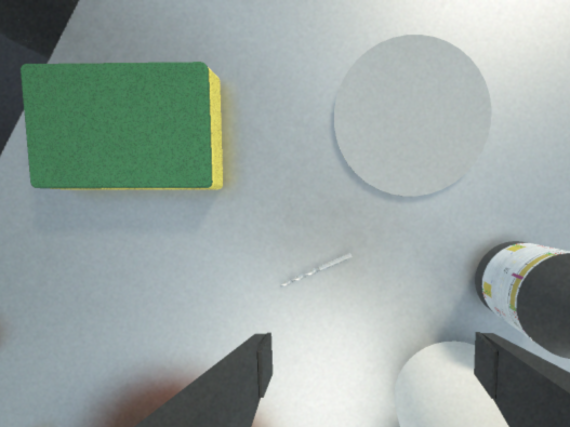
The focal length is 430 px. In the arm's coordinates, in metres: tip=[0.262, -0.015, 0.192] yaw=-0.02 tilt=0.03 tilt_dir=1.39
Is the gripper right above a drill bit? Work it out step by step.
Drill bit: pixel (317, 269)
Going straight down, the gripper lands at: (360, 291)
Gap right in the picture ~ -0.027 m
Gap up in the picture ~ 0.015 m
Picture right, in the arm's axes = (cos(yaw), sin(yaw)) = (cos(-0.02), sin(-0.02)) = (1.000, -0.020)
Picture up, in the arm's axes = (-sin(yaw), cos(yaw)) = (0.020, 1.000)
Move = gap right * picture right + gap up * picture up = -0.027 * (1.000, -0.020) + 0.015 * (0.020, 1.000) = (-0.027, 0.016) m
Goal = tip + move = (0.262, -0.015) + (-0.027, 0.016) = (0.235, 0.001) m
Length of the move = sqrt((-0.027)**2 + 0.016**2) = 0.031 m
Lined up (within 0.02 m)? 0.031 >= 0.02, so no
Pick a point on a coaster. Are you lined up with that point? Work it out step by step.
Coaster: pixel (412, 115)
Going straight down, the gripper lands at: (360, 291)
Gap right in the picture ~ 0.033 m
Gap up in the picture ~ 0.111 m
Picture right, in the arm's axes = (cos(yaw), sin(yaw)) = (cos(-0.02), sin(-0.02)) = (1.000, -0.020)
Picture up, in the arm's axes = (-sin(yaw), cos(yaw)) = (0.020, 1.000)
Move = gap right * picture right + gap up * picture up = 0.033 * (1.000, -0.020) + 0.111 * (0.020, 1.000) = (0.035, 0.110) m
Goal = tip + move = (0.262, -0.015) + (0.035, 0.110) = (0.297, 0.095) m
Length of the move = sqrt(0.035**2 + 0.110**2) = 0.115 m
Lined up (within 0.02 m)? 0.115 >= 0.02, so no
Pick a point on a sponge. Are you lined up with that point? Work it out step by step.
Sponge: pixel (122, 125)
Going straight down, the gripper lands at: (360, 291)
Gap right in the picture ~ -0.136 m
Gap up in the picture ~ 0.103 m
Picture right, in the arm's axes = (cos(yaw), sin(yaw)) = (cos(-0.02), sin(-0.02)) = (1.000, -0.020)
Picture up, in the arm's axes = (-sin(yaw), cos(yaw)) = (0.020, 1.000)
Move = gap right * picture right + gap up * picture up = -0.136 * (1.000, -0.020) + 0.103 * (0.020, 1.000) = (-0.134, 0.106) m
Goal = tip + move = (0.262, -0.015) + (-0.134, 0.106) = (0.128, 0.091) m
Length of the move = sqrt((-0.134)**2 + 0.106**2) = 0.171 m
Lined up (within 0.02 m)? 0.171 >= 0.02, so no
